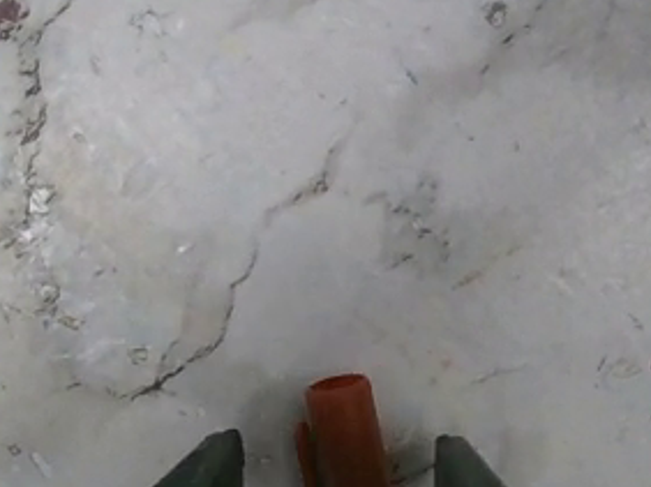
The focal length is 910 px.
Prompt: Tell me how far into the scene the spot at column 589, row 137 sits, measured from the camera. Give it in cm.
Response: 15.0 cm

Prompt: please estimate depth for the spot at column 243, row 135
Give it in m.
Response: 0.149 m

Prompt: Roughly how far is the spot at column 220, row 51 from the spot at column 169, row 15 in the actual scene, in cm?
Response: 0.9 cm

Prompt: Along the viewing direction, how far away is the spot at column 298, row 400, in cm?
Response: 15.4 cm

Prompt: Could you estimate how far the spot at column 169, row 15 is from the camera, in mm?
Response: 147 mm

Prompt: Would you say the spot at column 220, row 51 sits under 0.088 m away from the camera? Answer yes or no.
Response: no

